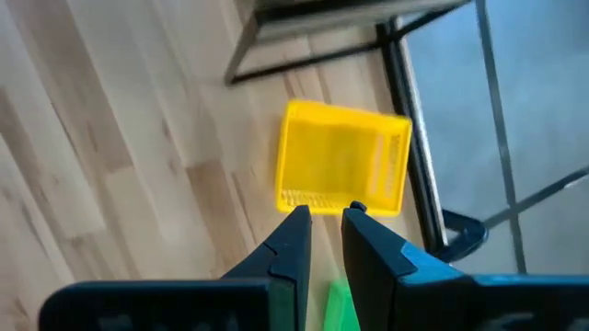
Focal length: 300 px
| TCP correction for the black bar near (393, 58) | right: 107 millimetres / up: 50 millimetres |
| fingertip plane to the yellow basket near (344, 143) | 266 millimetres |
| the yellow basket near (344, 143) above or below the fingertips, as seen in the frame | above |
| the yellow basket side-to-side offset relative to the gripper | right: 44 millimetres |
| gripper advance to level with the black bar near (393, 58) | 308 millimetres |
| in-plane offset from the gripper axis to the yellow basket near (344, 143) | right: 44 millimetres / down: 51 millimetres |
